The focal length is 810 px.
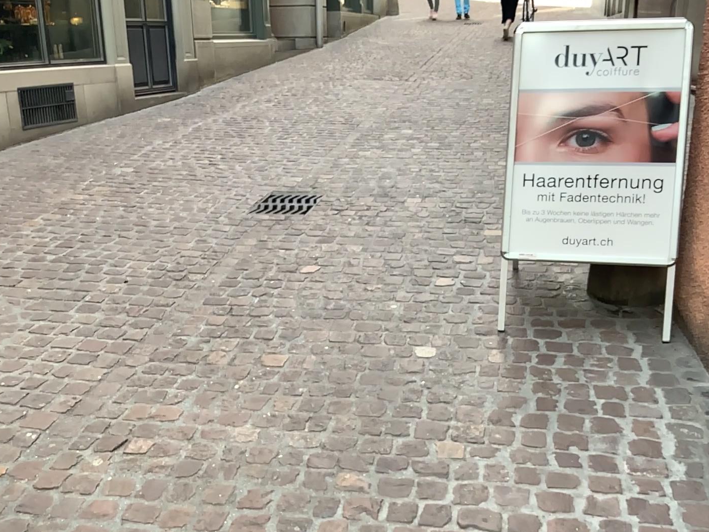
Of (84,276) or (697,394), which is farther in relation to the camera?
(84,276)

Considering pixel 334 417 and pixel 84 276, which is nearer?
pixel 334 417

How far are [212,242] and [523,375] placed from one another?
210cm

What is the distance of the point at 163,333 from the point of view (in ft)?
10.8

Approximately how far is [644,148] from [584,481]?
1.34 meters

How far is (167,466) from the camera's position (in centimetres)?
242

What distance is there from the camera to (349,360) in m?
2.99

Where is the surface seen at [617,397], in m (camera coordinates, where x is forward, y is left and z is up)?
(2.65, -0.86, -0.43)

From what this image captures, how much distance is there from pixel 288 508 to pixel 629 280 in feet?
6.13

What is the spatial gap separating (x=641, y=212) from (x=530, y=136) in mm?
493

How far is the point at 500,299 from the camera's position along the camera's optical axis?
346 centimetres

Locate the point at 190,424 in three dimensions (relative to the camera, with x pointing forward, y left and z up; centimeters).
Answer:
(263, 54, -52)

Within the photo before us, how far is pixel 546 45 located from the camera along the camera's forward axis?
10.1ft

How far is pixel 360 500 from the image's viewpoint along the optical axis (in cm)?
221

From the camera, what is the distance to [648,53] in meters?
2.98

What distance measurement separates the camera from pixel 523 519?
210 centimetres

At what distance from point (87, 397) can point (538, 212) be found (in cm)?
180

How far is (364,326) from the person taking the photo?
3.27 meters

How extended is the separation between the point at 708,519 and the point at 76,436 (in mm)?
1894

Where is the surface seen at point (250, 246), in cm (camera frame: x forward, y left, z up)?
(427, 55, 10)
